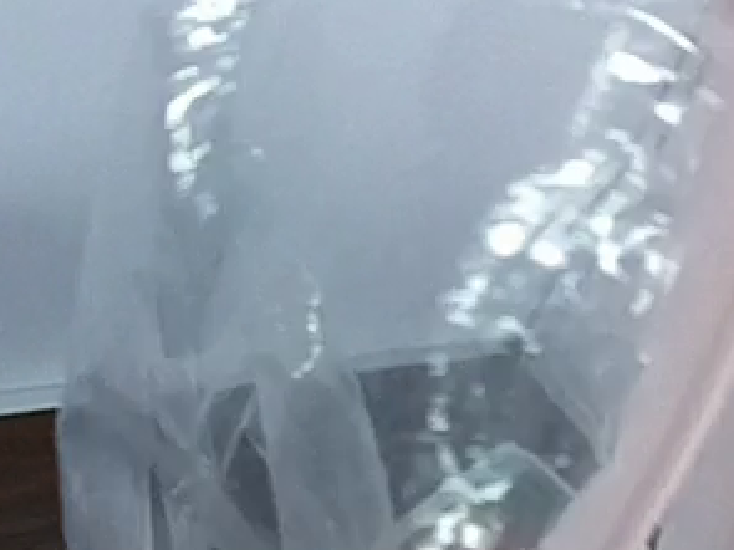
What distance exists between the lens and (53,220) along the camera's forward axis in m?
0.493

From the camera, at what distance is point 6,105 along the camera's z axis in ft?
1.428

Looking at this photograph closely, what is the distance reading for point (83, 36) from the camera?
438 mm

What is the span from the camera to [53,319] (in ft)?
1.742

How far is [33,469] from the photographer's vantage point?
484 mm

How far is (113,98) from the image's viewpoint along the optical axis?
0.469 m
